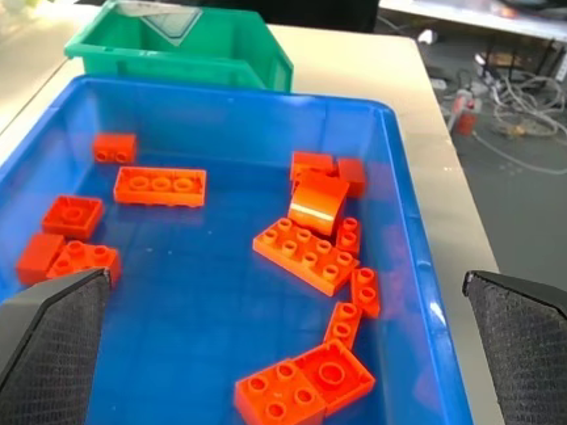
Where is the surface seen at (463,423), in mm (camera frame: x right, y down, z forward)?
(61, 71, 174)

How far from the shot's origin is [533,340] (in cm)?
8.2

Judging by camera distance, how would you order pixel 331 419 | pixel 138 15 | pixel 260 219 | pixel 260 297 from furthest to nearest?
pixel 138 15 → pixel 260 219 → pixel 260 297 → pixel 331 419

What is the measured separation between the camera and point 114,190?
13.58 inches

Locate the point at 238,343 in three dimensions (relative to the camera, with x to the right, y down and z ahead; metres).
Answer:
(-0.024, 0.069, 0.267)

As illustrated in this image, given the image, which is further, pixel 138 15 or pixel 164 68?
pixel 138 15

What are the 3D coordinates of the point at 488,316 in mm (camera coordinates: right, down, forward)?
(37, 19, 96)

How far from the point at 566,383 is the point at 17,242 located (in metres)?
0.279

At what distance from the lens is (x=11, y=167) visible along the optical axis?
0.272m

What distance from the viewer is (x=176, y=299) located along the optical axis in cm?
28.6

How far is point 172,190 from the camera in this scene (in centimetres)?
35.6

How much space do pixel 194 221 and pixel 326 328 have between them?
11.8 centimetres

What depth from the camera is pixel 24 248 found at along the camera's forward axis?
285mm

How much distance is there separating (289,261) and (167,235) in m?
0.081

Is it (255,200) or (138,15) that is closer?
(255,200)

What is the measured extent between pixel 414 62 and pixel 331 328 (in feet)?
1.582

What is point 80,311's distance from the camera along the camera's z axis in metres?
0.084

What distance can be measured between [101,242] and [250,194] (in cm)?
10.9

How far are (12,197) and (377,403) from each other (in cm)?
21.8

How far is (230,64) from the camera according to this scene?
0.379m

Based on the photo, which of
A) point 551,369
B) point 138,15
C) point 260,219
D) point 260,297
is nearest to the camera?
point 551,369

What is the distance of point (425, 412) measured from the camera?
0.636 ft

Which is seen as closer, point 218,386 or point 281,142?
point 218,386
